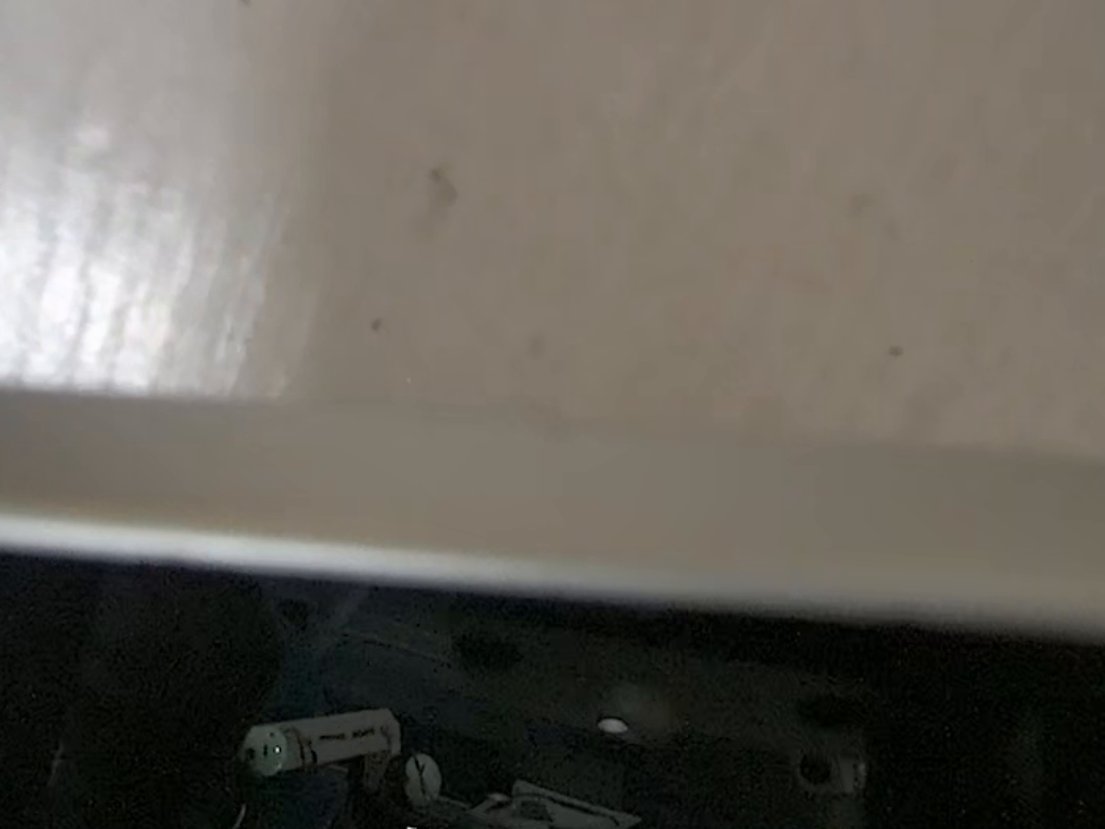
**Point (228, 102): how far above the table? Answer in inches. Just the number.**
0.0

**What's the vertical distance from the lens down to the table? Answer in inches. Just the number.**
3.0

